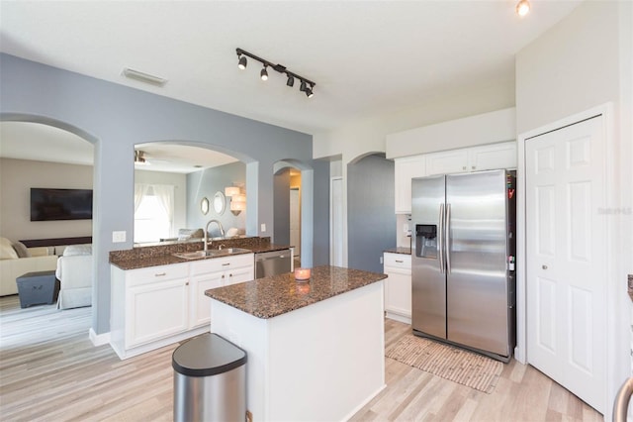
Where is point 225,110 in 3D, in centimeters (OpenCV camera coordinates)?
(-123, -135, 404)

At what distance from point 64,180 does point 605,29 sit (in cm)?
966

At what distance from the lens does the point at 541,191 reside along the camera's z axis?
2.46 metres

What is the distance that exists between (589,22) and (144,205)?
9.71 metres

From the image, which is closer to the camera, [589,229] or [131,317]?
[589,229]

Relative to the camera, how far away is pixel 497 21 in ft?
7.29

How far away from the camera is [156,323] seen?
9.64 feet

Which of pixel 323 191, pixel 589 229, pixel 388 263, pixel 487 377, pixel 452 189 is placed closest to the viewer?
pixel 589 229

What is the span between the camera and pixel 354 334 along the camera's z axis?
2057 mm

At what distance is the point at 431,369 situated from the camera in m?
2.59

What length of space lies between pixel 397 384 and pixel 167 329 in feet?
7.35

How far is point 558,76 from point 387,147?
1.92 meters

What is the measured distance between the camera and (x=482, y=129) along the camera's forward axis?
3.14 meters

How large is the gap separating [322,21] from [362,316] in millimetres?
2164

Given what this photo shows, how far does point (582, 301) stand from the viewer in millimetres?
2131

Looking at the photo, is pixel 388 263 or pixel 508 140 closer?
pixel 508 140

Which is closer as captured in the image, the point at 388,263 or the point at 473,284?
the point at 473,284

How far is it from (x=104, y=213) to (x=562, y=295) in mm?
4198

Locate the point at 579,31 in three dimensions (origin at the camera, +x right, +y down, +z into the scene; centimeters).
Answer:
(185, -126, 211)

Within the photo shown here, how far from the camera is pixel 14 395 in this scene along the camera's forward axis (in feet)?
7.38

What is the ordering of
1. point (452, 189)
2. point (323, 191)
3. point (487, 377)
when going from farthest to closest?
point (323, 191), point (452, 189), point (487, 377)

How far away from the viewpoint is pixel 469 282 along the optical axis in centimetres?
288

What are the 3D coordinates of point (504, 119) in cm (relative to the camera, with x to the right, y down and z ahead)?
(188, -91, 299)
